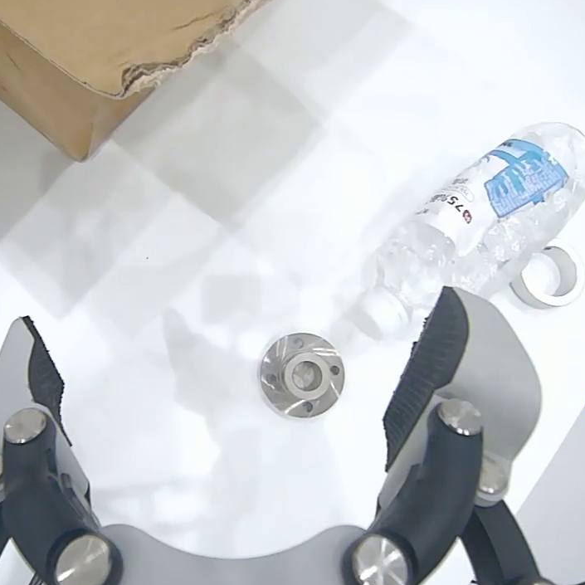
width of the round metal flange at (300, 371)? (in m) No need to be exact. 0.06 metres
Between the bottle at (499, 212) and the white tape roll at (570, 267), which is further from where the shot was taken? The white tape roll
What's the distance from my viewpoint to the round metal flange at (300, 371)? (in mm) 273 millimetres
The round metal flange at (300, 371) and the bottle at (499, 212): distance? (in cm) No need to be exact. 16 centimetres
